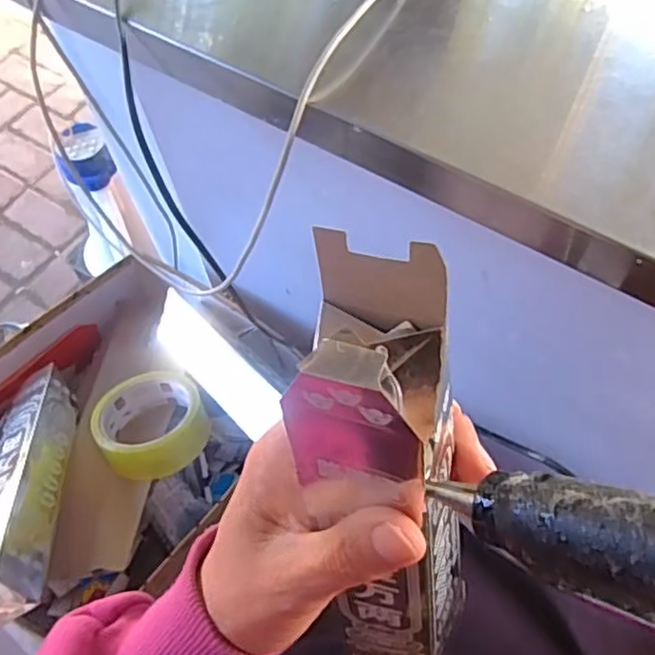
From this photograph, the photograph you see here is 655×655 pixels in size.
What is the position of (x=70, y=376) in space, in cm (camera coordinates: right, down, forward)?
(-24.9, 4.8, 66.2)

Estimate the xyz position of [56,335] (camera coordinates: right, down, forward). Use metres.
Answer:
(-0.251, 0.007, 0.633)

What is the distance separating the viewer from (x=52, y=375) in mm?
595

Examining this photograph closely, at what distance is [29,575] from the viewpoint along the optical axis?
46.1cm

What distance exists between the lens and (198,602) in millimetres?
245

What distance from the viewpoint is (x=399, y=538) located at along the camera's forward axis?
0.609ft

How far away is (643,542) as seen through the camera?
128 millimetres

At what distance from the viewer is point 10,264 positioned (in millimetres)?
1294

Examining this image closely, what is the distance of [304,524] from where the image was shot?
22.9 centimetres

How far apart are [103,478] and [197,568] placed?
33.0cm

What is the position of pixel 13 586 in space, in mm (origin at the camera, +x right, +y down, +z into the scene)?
(-204, 171, 450)

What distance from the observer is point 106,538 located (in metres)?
0.525

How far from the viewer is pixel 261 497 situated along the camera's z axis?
0.764ft
